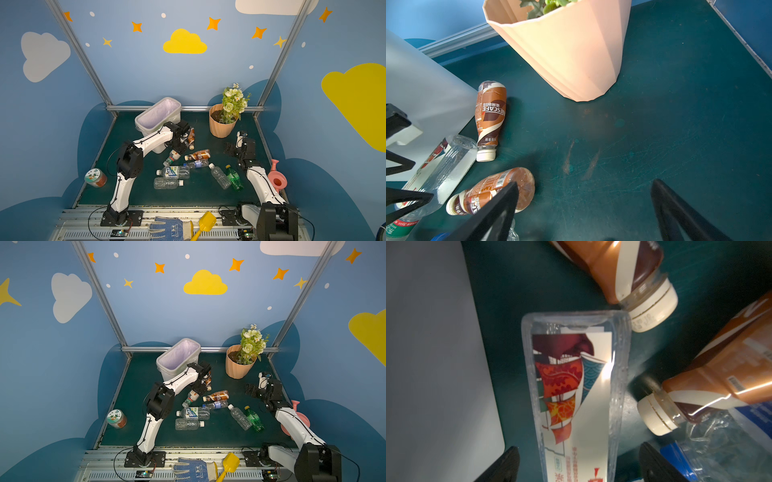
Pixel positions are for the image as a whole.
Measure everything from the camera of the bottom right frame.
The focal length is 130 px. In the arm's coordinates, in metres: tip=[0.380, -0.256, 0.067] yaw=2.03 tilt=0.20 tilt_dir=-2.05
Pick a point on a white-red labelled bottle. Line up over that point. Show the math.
White-red labelled bottle: at (574, 387)
Going straight down, the gripper lands at: (575, 449)
Offset right in the picture ≈ 0.000 m
Offset up in the picture ≈ 0.046 m
Picture right, in the arm's axes = (cos(yaw), sin(yaw)) = (cos(2.03), sin(2.03)) = (-0.443, 0.896)
Picture up, in the arm's axes = (-sin(yaw), cos(yaw)) = (-0.896, -0.443)
Move = offset right × picture right + offset up × picture up = 0.000 × (-0.443, 0.896) + 0.046 × (-0.896, -0.443) = (-0.041, -0.020) m
Goal = tip + move = (0.380, -0.256) + (-0.041, -0.020) = (0.339, -0.276) m
Length of the move = √((-0.041)² + (-0.020)²) = 0.046 m
Lined up before the move (within 0.02 m)? 0.046 ≥ 0.02, so no
